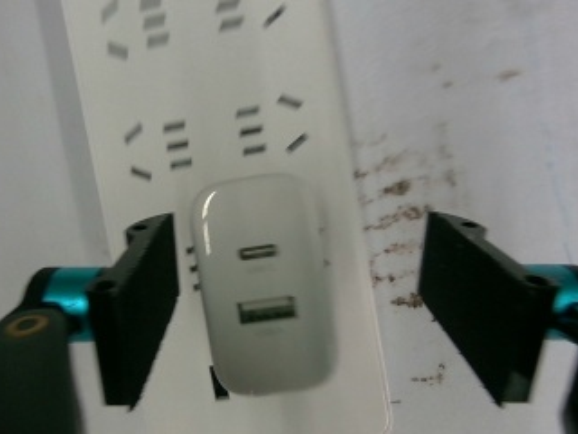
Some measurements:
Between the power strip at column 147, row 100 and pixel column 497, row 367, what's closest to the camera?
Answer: pixel column 497, row 367
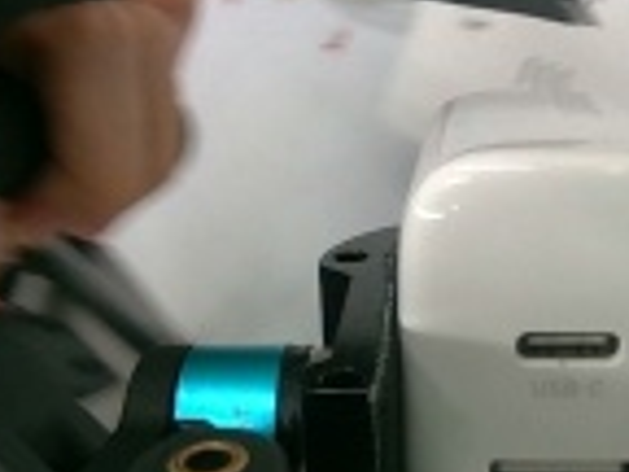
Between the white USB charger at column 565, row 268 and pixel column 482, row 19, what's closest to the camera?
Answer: white USB charger at column 565, row 268
